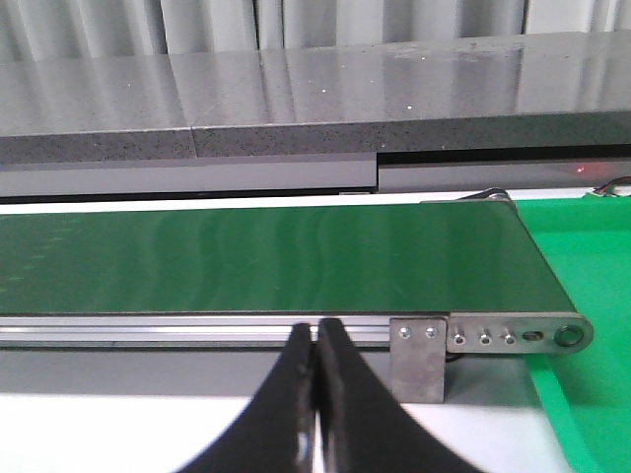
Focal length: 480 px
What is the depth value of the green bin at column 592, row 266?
The camera is 0.439 m from the green bin at column 592, row 266.
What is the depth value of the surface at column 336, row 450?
The camera is 0.068 m from the surface at column 336, row 450.
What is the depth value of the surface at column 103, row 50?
The camera is 1.189 m from the surface at column 103, row 50.
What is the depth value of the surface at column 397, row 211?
The camera is 0.412 m from the surface at column 397, row 211.
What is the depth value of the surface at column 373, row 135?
The camera is 0.569 m from the surface at column 373, row 135.
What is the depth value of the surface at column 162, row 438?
The camera is 0.311 m from the surface at column 162, row 438.
